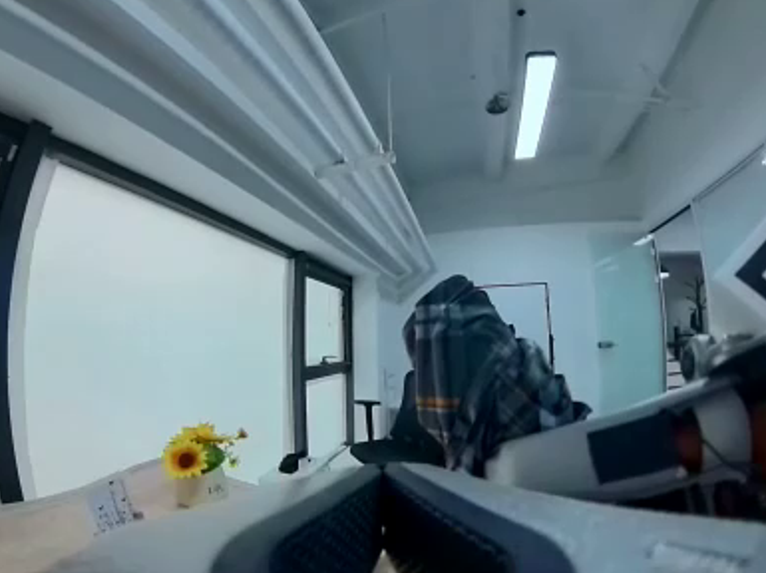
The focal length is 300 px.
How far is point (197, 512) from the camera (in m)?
0.068
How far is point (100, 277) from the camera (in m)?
0.911
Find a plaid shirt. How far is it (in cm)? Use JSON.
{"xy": [490, 386], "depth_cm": 14.0}
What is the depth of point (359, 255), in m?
2.476
